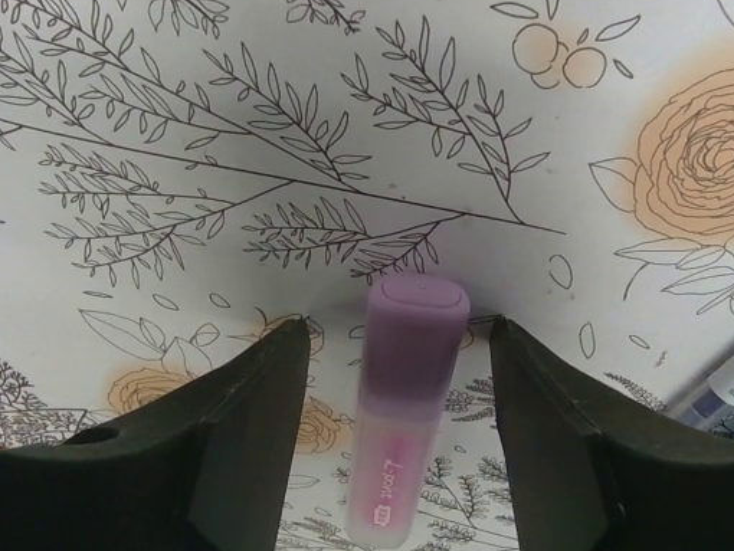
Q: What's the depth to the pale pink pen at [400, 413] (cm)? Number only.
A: 15
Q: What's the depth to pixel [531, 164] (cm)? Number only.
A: 12
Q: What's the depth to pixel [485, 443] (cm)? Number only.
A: 18
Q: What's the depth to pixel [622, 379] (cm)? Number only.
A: 15
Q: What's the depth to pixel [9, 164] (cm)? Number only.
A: 14
